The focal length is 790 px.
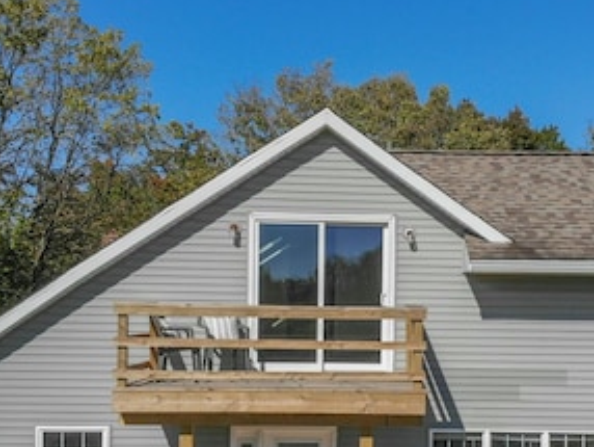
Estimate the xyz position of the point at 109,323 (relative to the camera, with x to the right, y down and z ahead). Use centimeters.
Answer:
(-251, 137, 1092)

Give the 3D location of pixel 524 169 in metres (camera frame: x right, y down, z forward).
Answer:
(3.81, -0.89, 13.12)

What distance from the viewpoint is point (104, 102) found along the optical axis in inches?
950

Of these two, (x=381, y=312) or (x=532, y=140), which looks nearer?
(x=381, y=312)

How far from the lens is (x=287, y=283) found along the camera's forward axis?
1094cm

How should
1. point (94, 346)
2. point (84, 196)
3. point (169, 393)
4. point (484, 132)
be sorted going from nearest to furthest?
point (169, 393) < point (94, 346) < point (84, 196) < point (484, 132)

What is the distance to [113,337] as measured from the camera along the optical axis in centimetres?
1087

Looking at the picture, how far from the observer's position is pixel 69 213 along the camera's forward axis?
24.3 m

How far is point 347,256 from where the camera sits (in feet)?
35.9

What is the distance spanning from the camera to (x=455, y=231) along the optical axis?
427 inches

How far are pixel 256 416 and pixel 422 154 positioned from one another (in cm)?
625

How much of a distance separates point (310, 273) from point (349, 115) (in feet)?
83.4

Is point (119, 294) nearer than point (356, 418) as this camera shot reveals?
No

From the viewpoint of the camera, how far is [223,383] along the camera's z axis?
380 inches

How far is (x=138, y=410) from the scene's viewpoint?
30.1ft

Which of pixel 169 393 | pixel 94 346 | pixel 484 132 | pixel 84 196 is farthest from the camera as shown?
pixel 484 132

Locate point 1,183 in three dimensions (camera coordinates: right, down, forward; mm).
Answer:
(-8310, -1001, 23875)

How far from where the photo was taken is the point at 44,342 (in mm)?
10894

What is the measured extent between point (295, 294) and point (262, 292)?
1.49ft

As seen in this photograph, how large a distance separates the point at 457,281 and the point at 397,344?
1714 mm

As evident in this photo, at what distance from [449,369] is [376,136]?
2620cm

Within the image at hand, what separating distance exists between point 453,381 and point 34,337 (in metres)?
5.68

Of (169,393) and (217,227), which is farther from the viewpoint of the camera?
(217,227)
